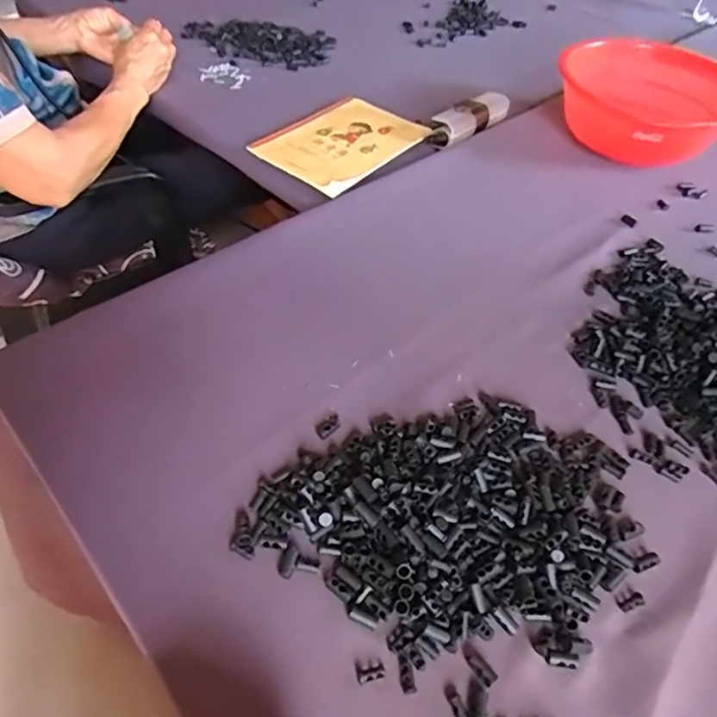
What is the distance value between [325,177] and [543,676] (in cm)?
56.0

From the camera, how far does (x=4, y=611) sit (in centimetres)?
85.0

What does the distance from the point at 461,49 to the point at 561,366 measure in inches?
31.31

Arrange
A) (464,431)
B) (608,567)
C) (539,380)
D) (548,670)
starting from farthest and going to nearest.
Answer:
(539,380), (464,431), (608,567), (548,670)

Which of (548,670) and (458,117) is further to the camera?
(458,117)

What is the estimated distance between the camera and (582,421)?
45.5 cm

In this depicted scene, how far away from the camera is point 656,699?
32.8 cm

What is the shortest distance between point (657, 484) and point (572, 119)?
21.56 inches

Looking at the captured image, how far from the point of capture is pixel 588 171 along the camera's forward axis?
2.387 ft

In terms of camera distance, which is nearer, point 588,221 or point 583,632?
point 583,632

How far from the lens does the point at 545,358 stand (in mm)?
503

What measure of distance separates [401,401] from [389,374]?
29 millimetres

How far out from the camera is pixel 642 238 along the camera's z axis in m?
0.631

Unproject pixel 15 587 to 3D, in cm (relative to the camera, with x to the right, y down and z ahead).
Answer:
(-53.2, 35.5, 86.0)

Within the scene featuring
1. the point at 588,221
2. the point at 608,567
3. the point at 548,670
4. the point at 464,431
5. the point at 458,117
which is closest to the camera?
the point at 548,670

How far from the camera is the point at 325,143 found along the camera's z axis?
2.416 feet

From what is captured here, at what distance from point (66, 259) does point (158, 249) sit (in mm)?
130

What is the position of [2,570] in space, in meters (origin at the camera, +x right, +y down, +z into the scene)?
(-0.557, 0.331, 0.866)

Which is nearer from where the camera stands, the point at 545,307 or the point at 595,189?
the point at 545,307

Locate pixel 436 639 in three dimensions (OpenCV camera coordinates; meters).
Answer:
(0.048, 0.173, 0.339)

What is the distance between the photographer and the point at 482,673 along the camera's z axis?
325mm

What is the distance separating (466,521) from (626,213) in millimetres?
462

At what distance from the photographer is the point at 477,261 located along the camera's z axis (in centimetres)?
59.3
